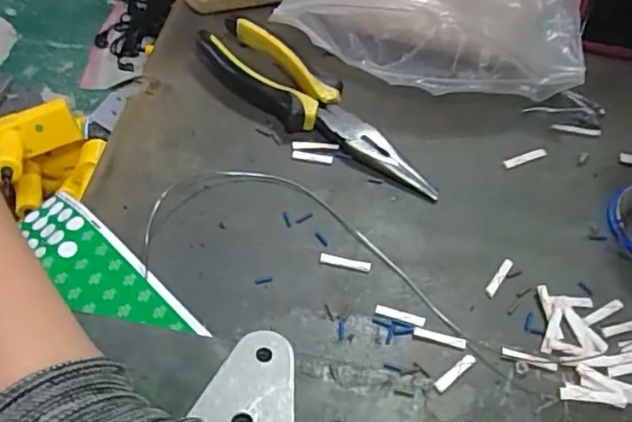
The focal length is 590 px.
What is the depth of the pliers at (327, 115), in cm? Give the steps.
Edges: (202, 30), (437, 202)
Real span across the line of sight: about 19.3 cm
Span in pixels = sqrt((437 - 202)^2 + (202 - 30)^2) = 291 px
Depth = focal length * real span / span in pixels = 590 * 19.3 / 291 = 39.1 cm
